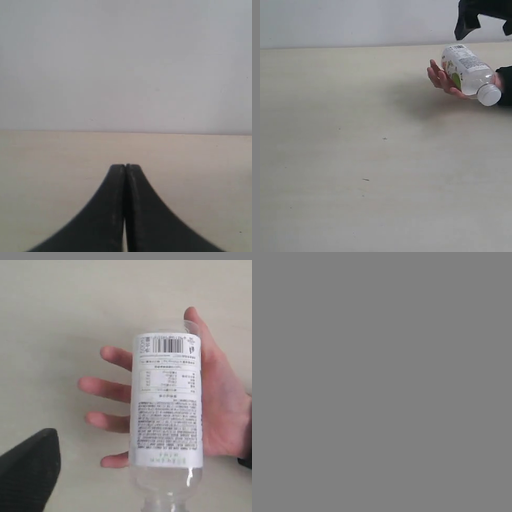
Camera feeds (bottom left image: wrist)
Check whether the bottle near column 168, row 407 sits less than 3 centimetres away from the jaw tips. No.
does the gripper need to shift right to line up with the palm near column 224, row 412 Yes.
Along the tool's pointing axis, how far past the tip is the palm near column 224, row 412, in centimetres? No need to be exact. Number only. 9
